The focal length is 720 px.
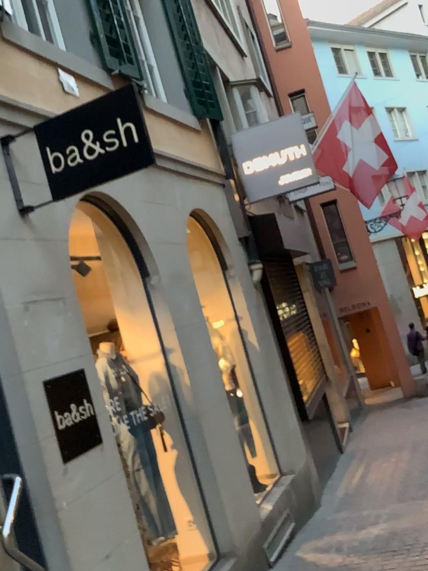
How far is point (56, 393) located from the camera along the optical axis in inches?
139

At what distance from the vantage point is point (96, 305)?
4.50 m

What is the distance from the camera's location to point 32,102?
4144 mm

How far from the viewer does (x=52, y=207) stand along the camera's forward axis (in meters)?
3.96

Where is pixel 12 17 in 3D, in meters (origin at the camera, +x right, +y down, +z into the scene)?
(-1.19, -1.58, 4.18)

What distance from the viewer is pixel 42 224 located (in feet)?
12.6

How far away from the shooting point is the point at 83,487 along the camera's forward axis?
11.6 feet

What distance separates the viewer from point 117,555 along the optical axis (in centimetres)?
368

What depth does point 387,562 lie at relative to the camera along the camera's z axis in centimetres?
474

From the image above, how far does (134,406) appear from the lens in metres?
4.87
